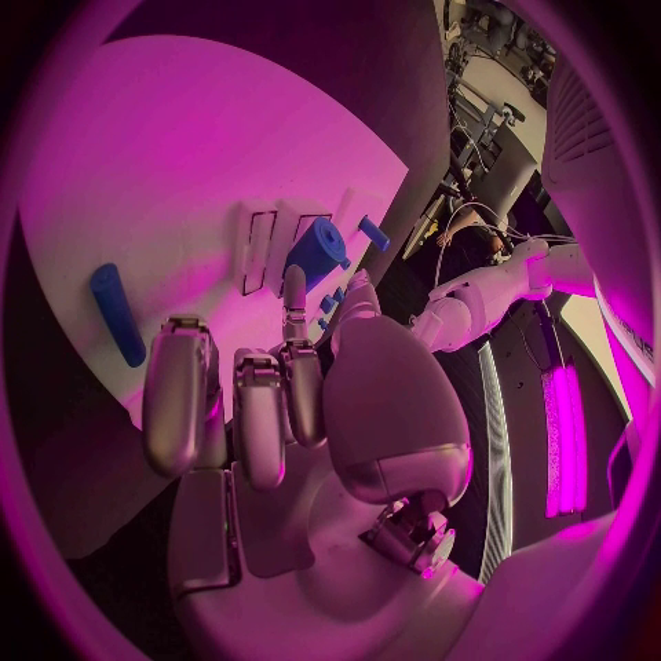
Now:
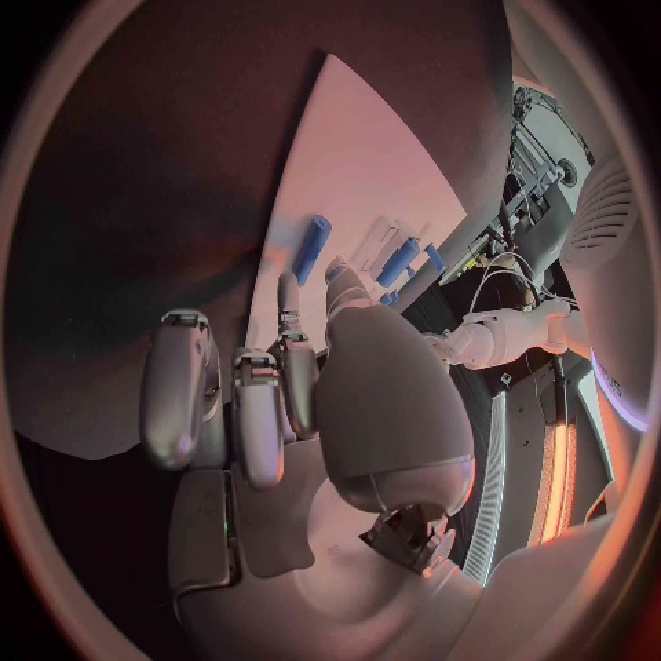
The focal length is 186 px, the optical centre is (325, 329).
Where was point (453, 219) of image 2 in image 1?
[392, 179]
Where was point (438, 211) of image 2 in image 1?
[361, 169]
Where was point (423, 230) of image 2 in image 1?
[344, 203]
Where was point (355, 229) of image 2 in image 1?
[201, 246]
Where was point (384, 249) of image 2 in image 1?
[272, 253]
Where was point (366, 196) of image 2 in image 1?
[182, 191]
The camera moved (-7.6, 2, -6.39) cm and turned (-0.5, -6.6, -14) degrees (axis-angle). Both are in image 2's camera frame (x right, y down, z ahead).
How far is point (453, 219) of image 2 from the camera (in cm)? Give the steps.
Match in image 1: (392, 179)
Lens distortion: too large to triangulate
Estimated depth ~ 26.5 cm
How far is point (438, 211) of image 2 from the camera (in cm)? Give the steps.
Match in image 1: (361, 169)
Lens distortion: too large to triangulate
Estimated depth ~ 21.1 cm
